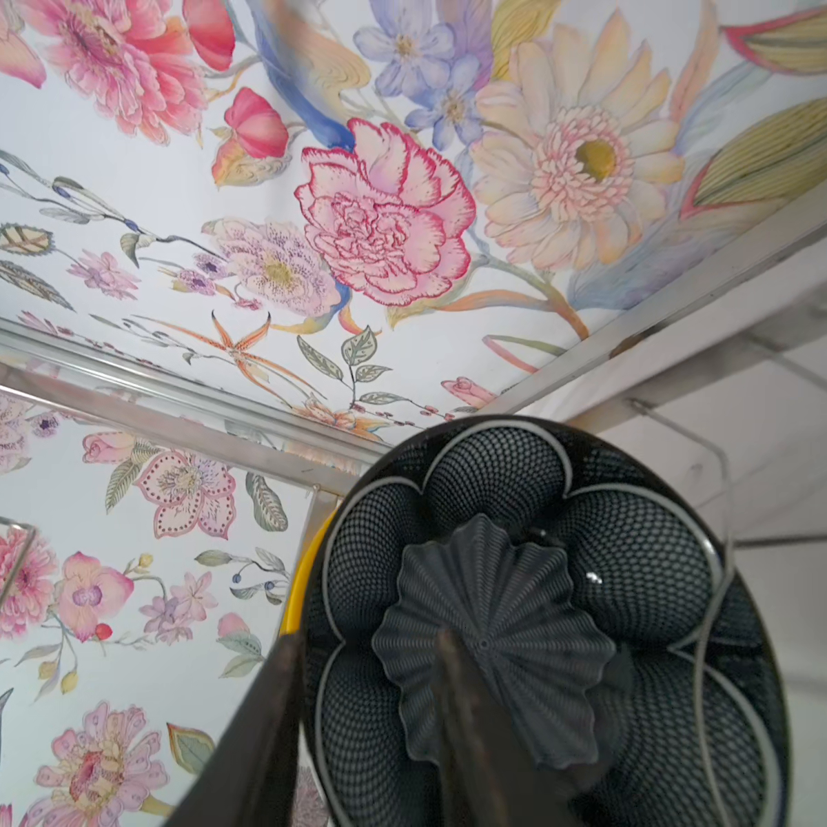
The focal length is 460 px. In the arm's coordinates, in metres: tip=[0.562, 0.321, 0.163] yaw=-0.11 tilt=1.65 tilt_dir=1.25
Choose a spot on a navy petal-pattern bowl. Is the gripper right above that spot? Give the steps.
Navy petal-pattern bowl: at (542, 608)
Spot straight below the gripper: (756, 784)
Error right in the picture ≈ -0.008 m
Error up in the picture ≈ 0.053 m
Picture right, in the arm's axes = (cos(yaw), sin(yaw)) = (cos(-0.11), sin(-0.11)) = (0.994, -0.110)
Picture up, in the arm's axes = (-sin(yaw), cos(yaw)) = (0.110, 0.994)
Move = error right × picture right + error up × picture up = -0.008 × (0.994, -0.110) + 0.053 × (0.110, 0.994) = (-0.002, 0.054) m
New position = tip + move = (0.562, 0.321) + (-0.002, 0.054) = (0.560, 0.375) m
Distance to move = √((-0.002)² + 0.054²) = 0.054 m
Lined up (within 0.02 m)? 0.054 ≥ 0.02, so no
